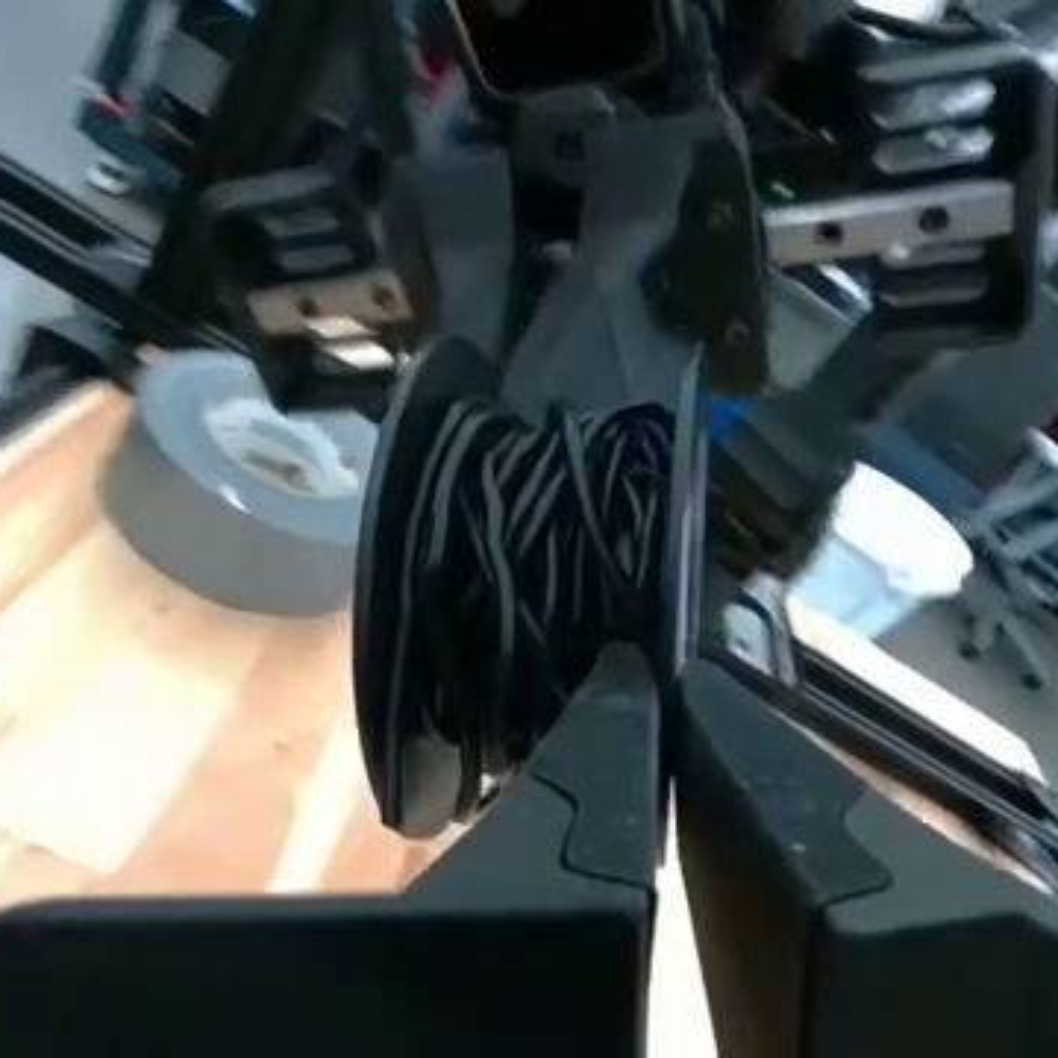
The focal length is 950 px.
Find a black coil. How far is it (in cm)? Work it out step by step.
Location: (542, 509)
Edge pixels: (405, 582), (660, 600)
Apparent size = sqrt((660 - 405)^2 + (600 - 582)^2) = 256 px
Physical size ≈ 3.2 cm
Distance from the camera = focal length * physical size / apparent size = 950 * 3.2 / 256 = 11.9 cm
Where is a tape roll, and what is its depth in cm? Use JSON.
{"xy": [233, 480], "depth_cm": 40.2}
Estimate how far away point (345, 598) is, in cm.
44.9
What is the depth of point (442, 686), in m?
0.120
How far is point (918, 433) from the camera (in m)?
2.931
